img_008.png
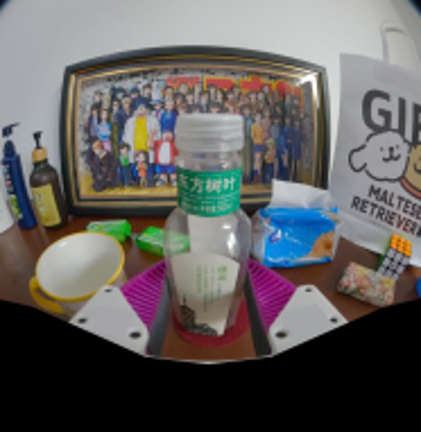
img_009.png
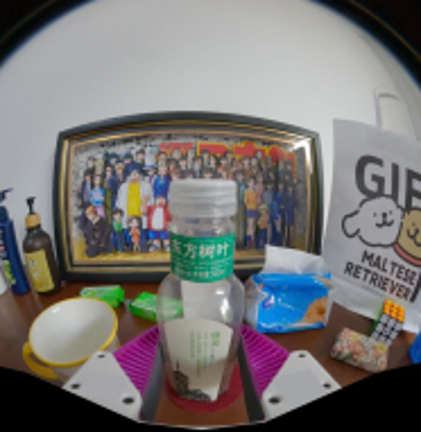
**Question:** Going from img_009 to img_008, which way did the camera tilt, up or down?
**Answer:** Down

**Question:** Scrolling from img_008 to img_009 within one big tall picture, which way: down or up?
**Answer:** Up

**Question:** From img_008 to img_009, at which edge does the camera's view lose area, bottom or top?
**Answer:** Bottom

